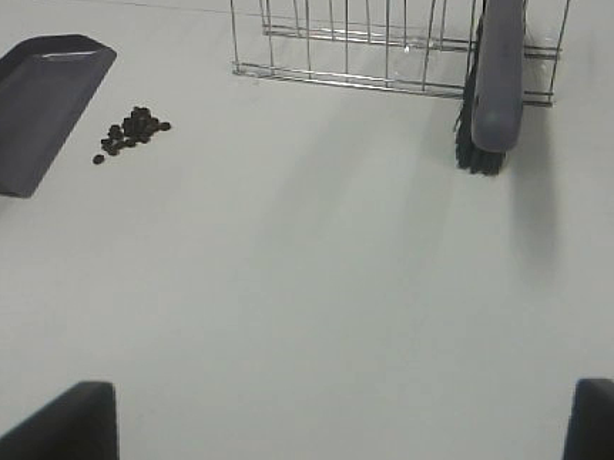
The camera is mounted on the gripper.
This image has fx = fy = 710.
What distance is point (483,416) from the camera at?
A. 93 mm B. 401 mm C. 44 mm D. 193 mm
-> B
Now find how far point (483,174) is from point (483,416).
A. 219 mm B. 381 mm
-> A
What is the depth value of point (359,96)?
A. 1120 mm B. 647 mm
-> B
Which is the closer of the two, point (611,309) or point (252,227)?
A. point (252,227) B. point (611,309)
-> B
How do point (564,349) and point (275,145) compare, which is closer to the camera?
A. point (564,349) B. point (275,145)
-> A
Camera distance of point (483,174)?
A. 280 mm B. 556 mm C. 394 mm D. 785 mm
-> B
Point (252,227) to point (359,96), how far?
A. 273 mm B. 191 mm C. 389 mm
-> B
